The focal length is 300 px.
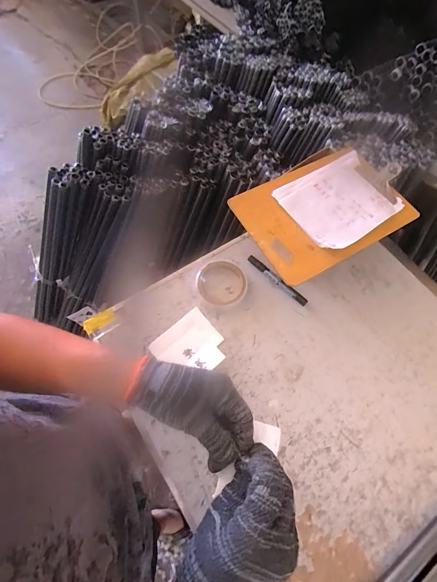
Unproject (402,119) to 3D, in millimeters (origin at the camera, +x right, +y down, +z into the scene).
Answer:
(432, -404, 694)

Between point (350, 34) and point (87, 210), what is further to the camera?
point (350, 34)

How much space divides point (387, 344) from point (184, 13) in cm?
263.9

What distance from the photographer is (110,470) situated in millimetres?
332

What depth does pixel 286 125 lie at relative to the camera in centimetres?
77.9

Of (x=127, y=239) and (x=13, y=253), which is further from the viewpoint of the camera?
(x=13, y=253)

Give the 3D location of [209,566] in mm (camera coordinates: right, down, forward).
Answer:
(-7, 214, 241)

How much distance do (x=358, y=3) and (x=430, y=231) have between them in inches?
29.45

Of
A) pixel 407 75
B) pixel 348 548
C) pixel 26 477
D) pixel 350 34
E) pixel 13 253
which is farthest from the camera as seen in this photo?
pixel 13 253

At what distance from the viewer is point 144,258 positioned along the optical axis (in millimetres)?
964

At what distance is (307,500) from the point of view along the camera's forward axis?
44.8 centimetres

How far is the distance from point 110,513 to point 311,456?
300mm

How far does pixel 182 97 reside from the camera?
866 mm

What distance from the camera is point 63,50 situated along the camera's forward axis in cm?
196.4

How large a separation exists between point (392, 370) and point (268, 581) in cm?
40.5

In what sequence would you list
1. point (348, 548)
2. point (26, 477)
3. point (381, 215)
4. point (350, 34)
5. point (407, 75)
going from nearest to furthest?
1. point (26, 477)
2. point (348, 548)
3. point (381, 215)
4. point (407, 75)
5. point (350, 34)

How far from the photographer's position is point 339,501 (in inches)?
17.65

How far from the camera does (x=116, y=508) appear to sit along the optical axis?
323mm

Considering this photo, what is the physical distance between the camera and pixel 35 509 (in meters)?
0.216

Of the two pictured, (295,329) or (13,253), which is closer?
(295,329)

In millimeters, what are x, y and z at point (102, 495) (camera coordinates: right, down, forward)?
(-115, 203, 307)

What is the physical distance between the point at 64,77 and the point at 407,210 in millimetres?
2377

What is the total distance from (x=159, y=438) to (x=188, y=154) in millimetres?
688
